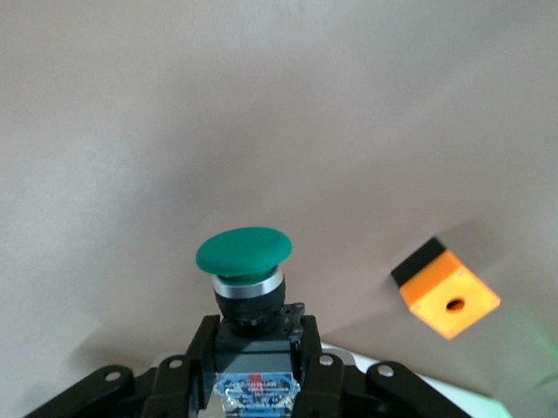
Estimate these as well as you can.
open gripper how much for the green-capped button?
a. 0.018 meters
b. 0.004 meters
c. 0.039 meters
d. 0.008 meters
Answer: c
